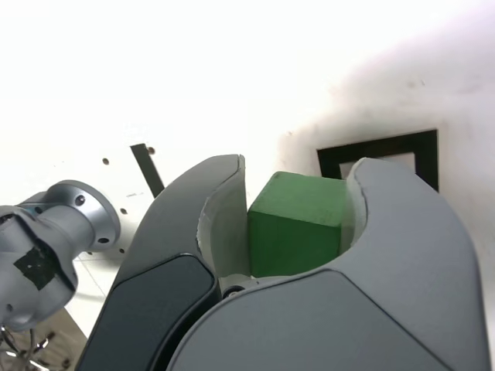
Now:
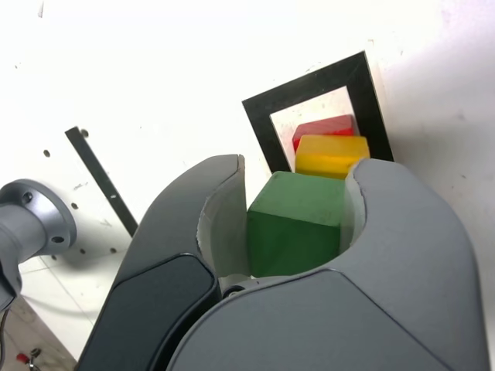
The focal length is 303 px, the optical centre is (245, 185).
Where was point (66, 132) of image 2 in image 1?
[131, 146]
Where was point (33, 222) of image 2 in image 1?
[84, 223]
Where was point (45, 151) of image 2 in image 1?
[104, 159]
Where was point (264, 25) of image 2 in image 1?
[353, 91]
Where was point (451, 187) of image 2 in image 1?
[481, 244]
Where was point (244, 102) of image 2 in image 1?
[317, 150]
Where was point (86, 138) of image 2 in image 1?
[151, 155]
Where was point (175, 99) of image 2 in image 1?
[251, 136]
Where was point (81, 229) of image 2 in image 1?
[125, 232]
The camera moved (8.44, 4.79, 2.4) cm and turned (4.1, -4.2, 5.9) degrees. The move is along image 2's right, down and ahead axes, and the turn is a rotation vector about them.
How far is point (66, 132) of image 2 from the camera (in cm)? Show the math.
In image 1: (131, 146)
Lens distortion: small
Corrected for the turn = (131, 146) rotated by (-4.1, 4.2, -5.9) degrees = (154, 179)
Parallax in x = 154 - 66 = 88 px
Pixels from centre = 154 - 245 = -91 px
Depth = (focal length · move right - pixels from centre · move ahead) / parallax = (303 · 8.44 - (-91) · 2.4) / 88 = (2557.32 - (-218.4)) / 88 = 2775.72 / 88 = 31.5 cm
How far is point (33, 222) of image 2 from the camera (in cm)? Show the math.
In image 1: (84, 223)
Lens distortion: small
Corrected for the turn = (84, 223) rotated by (-4.1, 4.2, -5.9) degrees = (115, 258)
Parallax in x = 115 - 33 = 82 px
Pixels from centre = 115 - 245 = -130 px
Depth = (focal length · move right - pixels from centre · move ahead) / parallax = (303 · 8.44 - (-130) · 2.4) / 82 = (2557.32 - (-312)) / 82 = 2869.32 / 82 = 35.0 cm
